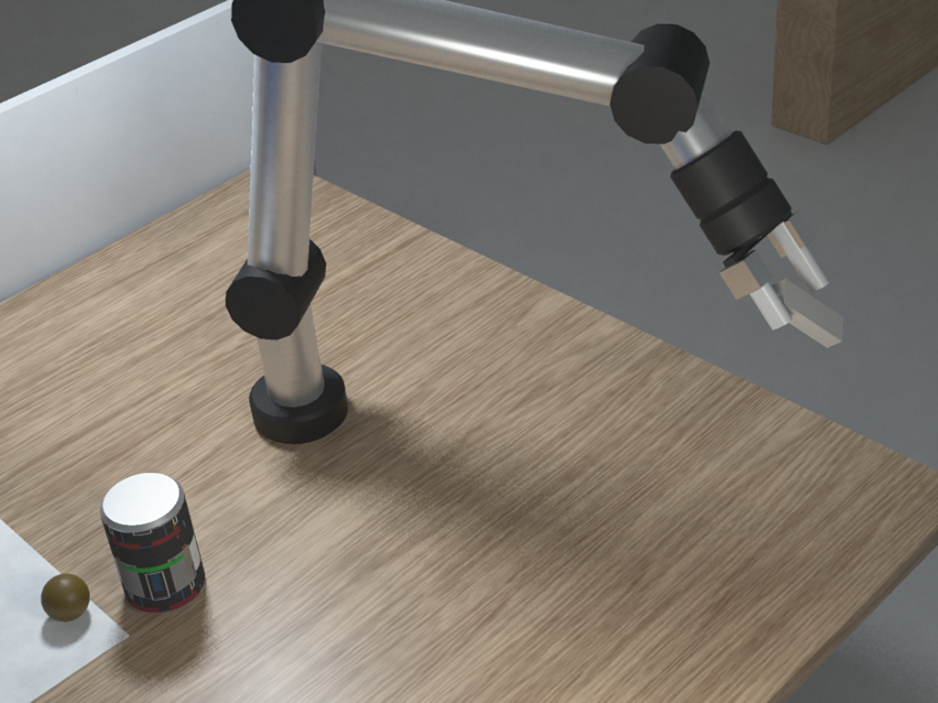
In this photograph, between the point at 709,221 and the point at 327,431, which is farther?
the point at 327,431

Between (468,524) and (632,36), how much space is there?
2546mm

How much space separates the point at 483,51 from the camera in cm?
128.1

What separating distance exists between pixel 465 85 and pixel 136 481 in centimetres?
241.2

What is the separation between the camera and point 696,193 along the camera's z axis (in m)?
1.31

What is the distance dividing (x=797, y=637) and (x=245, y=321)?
0.59m

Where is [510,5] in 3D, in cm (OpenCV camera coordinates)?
(10.8, -89.7, 395.6)

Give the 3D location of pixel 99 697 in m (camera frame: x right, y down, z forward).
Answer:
(-0.314, 0.295, 1.298)

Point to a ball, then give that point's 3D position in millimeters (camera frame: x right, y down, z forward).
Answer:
(65, 597), at (-355, 217, 1344)

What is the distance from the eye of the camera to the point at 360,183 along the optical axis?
10.834 ft

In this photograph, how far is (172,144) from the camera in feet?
6.23

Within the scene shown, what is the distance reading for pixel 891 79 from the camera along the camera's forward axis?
337.2cm

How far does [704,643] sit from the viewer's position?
1293 mm

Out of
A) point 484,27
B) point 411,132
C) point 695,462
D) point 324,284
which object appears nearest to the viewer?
point 484,27

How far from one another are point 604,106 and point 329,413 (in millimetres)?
2102

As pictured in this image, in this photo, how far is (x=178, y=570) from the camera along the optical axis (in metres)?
1.35

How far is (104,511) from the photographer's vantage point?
1.32m

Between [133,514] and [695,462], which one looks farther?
[695,462]
